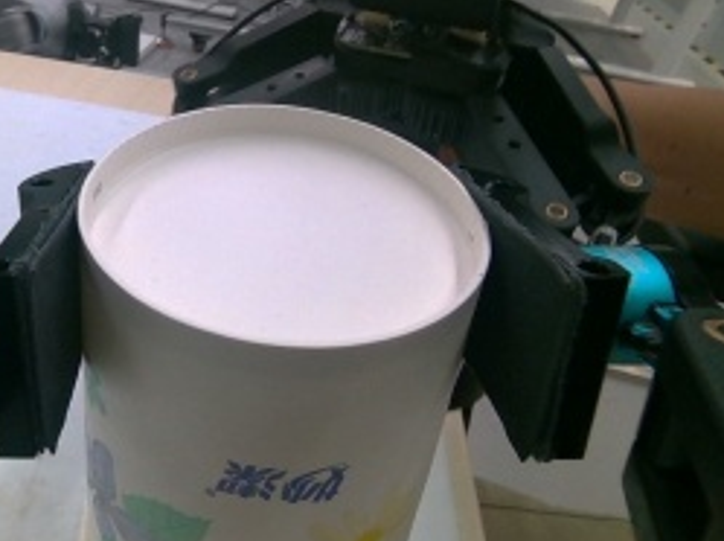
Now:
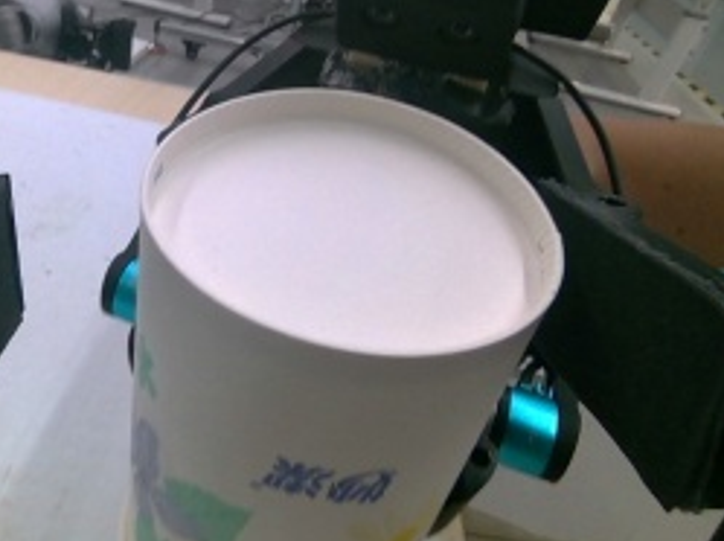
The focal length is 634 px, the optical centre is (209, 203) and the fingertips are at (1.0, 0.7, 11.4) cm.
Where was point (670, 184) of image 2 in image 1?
[677, 144]
